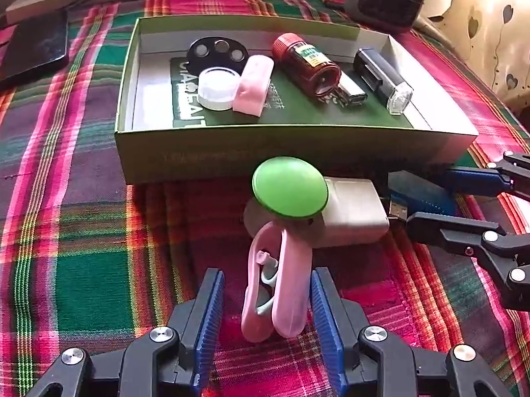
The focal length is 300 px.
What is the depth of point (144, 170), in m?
0.137
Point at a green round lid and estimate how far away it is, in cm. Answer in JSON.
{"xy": [290, 187], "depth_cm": 12.7}
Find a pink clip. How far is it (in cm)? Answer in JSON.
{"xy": [276, 287], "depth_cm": 11.0}
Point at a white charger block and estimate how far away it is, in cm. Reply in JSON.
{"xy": [354, 214], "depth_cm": 13.6}
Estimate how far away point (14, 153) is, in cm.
14.5
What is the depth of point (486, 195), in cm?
16.2
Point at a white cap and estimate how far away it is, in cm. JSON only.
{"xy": [219, 86], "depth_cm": 17.6}
